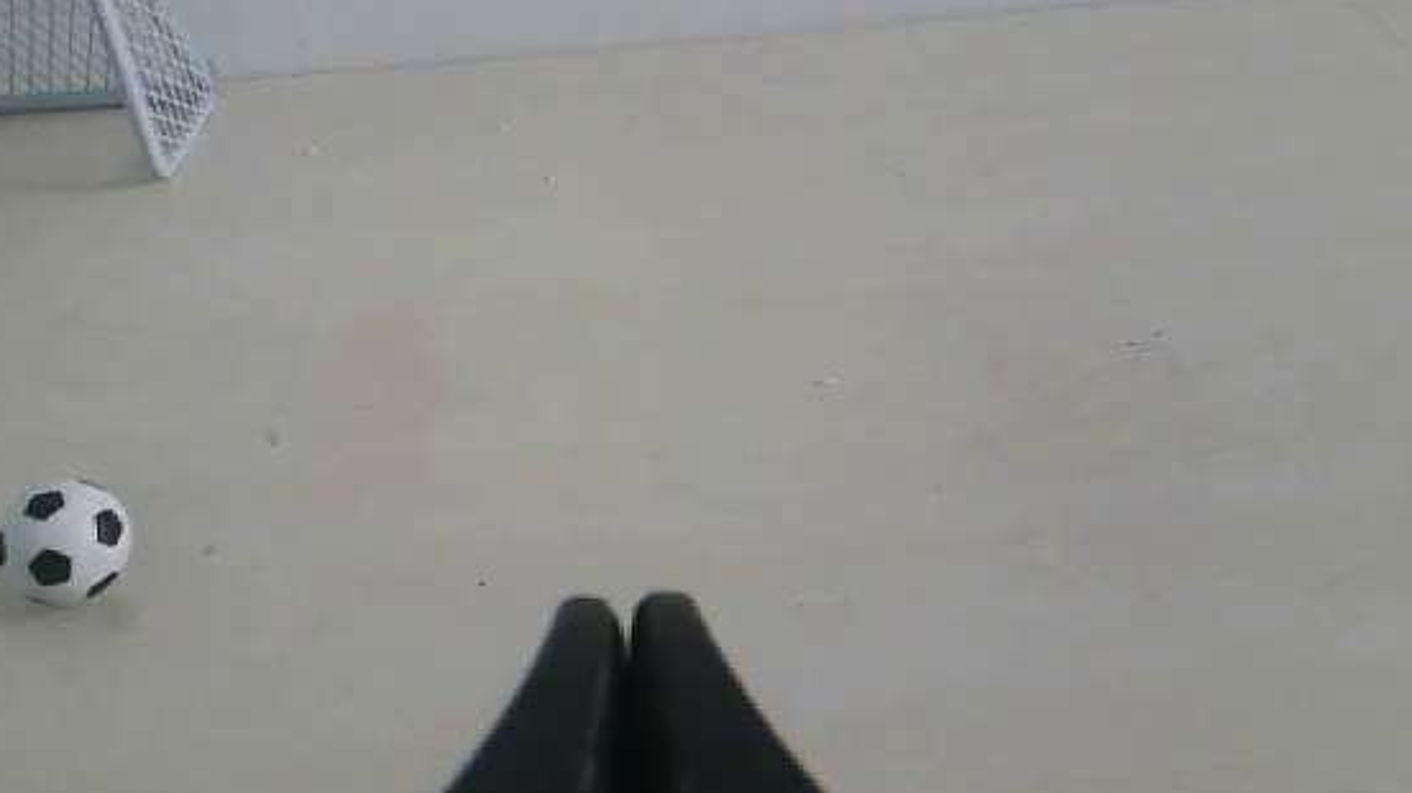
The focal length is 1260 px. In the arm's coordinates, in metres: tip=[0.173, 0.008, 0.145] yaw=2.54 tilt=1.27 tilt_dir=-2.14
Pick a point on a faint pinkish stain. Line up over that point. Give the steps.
Faint pinkish stain: pixel (390, 364)
Spot straight below the gripper: below the image
Error right in the image ≈ -0.103 m
Error up in the image ≈ 0.283 m
Image right, in the arm's axes = (cos(yaw), sin(yaw)) = (cos(2.54), sin(2.54)) = (-0.824, 0.566)
Image up, in the arm's axes = (-sin(yaw), cos(yaw)) = (-0.566, -0.824)
Move = error right × image right + error up × image up = -0.103 × (-0.824, 0.566) + 0.283 × (-0.566, -0.824) = (-0.075, -0.291) m
Target = tip + move = (0.173, 0.008) + (-0.075, -0.291) = (0.098, -0.283) m
Distance to move = √((-0.075)² + (-0.291)²) = 0.301 m
Already lined up (within 0.02 m)? 0.301 ≥ 0.02, so no
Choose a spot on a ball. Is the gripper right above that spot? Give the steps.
Ball: pixel (60, 541)
Spot straight below the gripper: below the image
Error right in the image ≈ -0.172 m
Error up in the image ≈ 0.171 m
Image right, in the arm's axes = (cos(yaw), sin(yaw)) = (cos(2.54), sin(2.54)) = (-0.824, 0.566)
Image up, in the arm's axes = (-sin(yaw), cos(yaw)) = (-0.566, -0.824)
Move = error right × image right + error up × image up = -0.172 × (-0.824, 0.566) + 0.171 × (-0.566, -0.824) = (0.045, -0.238) m
Target = tip + move = (0.173, 0.008) + (0.045, -0.238) = (0.218, -0.230) m
Distance to move = √(0.045² + (-0.238)²) = 0.242 m
Lined up (within 0.02 m)? 0.242 ≥ 0.02, so no
